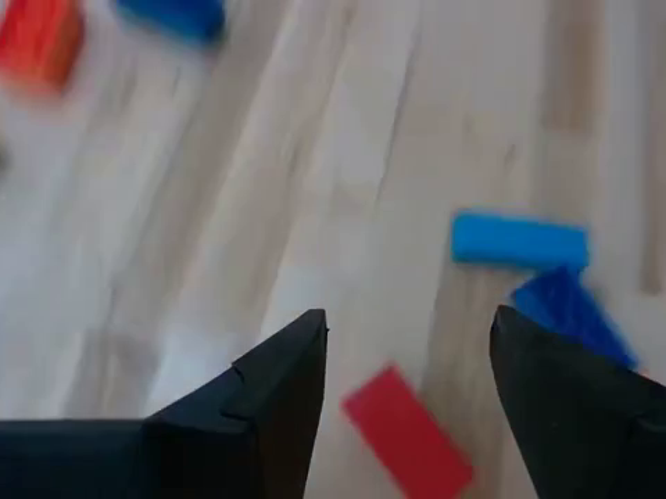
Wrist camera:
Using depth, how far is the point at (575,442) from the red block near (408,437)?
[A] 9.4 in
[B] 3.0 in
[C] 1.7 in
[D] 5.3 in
[D]
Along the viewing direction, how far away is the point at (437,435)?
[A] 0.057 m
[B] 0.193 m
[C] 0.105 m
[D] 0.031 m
[B]
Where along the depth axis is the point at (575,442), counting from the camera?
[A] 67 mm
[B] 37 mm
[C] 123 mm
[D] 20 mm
[A]
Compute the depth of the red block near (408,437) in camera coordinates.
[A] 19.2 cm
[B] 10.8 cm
[A]
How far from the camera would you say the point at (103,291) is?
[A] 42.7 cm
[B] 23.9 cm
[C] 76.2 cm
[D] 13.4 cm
[B]
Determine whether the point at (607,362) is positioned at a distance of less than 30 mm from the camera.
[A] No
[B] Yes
[A]
